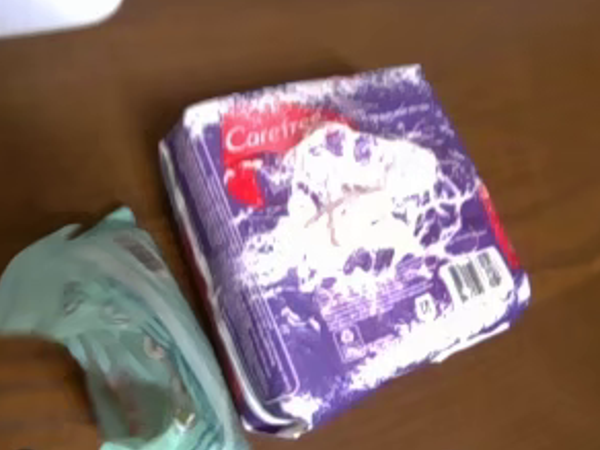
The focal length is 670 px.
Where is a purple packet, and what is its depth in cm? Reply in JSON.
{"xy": [362, 276], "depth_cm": 23.6}
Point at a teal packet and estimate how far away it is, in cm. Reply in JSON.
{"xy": [89, 294], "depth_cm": 22.2}
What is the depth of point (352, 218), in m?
0.239
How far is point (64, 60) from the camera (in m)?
0.300
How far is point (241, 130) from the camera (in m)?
0.246
